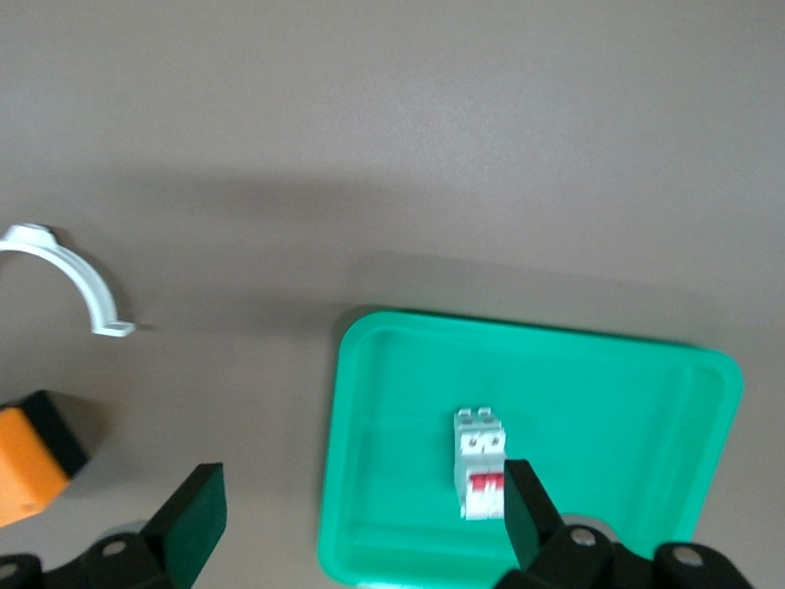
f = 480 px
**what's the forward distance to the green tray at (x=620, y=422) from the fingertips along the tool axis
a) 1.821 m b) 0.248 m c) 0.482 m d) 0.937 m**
b

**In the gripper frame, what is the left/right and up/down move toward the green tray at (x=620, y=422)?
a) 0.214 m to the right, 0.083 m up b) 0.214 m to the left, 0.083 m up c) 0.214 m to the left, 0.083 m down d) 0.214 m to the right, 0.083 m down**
d

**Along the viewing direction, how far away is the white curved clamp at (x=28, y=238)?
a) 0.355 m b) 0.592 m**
a

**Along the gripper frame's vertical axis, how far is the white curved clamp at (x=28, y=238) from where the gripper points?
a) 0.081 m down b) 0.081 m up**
b

